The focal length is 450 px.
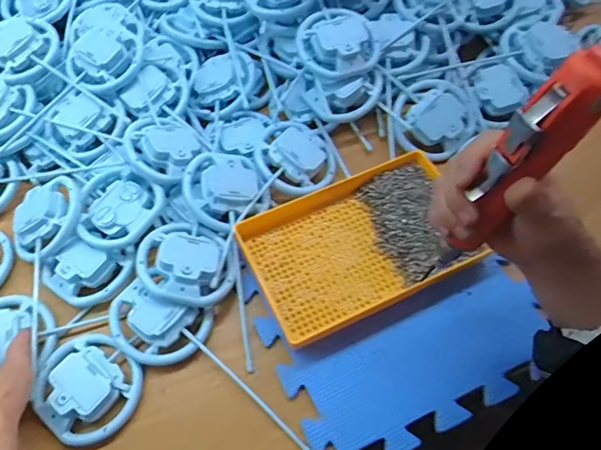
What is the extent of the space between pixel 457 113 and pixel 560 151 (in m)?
0.34

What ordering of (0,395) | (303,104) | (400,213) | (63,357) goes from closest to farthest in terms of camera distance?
(0,395)
(63,357)
(400,213)
(303,104)

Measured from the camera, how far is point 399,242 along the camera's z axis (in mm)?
514

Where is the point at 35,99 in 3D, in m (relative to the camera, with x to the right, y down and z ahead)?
(-0.356, -0.169, 0.580)

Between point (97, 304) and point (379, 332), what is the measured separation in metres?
0.31

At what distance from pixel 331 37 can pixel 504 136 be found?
0.35 m

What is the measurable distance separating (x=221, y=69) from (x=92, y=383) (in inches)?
16.50

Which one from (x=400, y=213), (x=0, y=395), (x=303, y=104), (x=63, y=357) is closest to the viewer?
(x=0, y=395)

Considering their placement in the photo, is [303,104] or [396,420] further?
[303,104]

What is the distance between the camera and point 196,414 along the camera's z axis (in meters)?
0.44

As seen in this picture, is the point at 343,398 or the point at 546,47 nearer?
the point at 343,398

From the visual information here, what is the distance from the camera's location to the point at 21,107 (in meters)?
0.56

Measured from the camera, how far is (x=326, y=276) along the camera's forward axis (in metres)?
0.50

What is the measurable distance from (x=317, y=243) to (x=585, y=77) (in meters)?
0.32

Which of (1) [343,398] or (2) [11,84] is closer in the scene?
(1) [343,398]

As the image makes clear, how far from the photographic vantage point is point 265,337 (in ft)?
1.55

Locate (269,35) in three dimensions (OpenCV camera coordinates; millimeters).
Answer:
(-46, -272, 646)

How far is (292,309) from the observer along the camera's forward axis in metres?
0.48

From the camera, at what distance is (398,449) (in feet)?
1.40

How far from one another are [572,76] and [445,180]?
0.10 meters

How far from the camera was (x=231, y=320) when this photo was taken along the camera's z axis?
1.630ft

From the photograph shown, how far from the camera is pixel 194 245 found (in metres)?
0.48

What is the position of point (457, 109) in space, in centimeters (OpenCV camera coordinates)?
(20.2, -15.0, 60.7)
